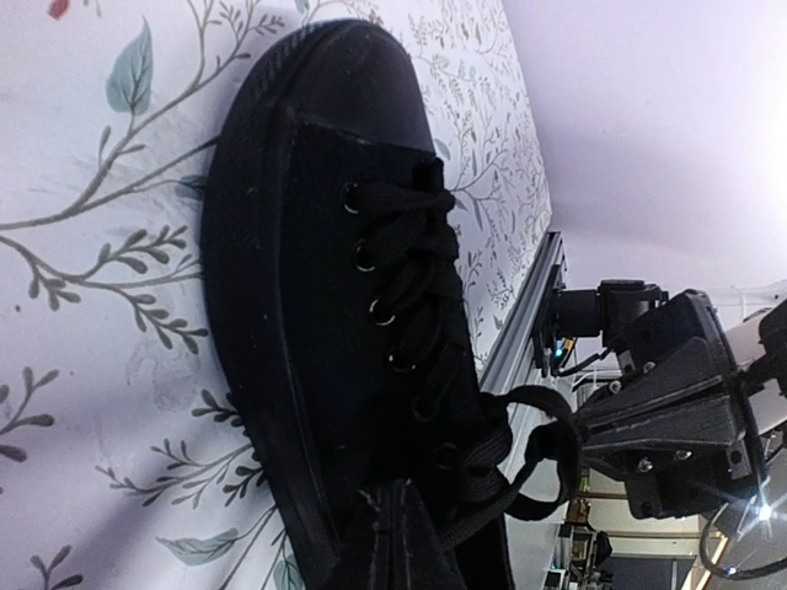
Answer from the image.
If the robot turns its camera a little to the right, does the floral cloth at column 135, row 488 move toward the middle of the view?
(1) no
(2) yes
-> 1
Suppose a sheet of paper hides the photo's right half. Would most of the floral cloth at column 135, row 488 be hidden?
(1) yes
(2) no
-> 2
